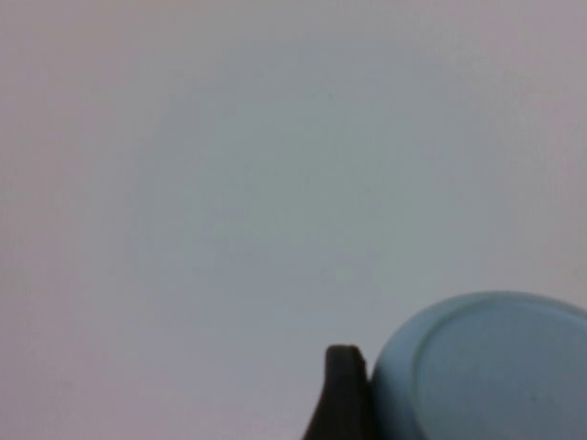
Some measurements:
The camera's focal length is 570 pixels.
| 3D dist pixel (542, 184) to pixel (323, 434) | 384 millimetres |
| 3D dist pixel (330, 412) to pixel (398, 252) | 332 millimetres |
| 3D dist pixel (540, 189) to pixel (472, 252) | 68 millimetres |
| pixel (323, 434) or pixel (542, 184) in front | Pixel (323, 434) |
| pixel (472, 252) distance from lens | 415 millimetres |
| depth reading for pixel (330, 412) | 91 millimetres |
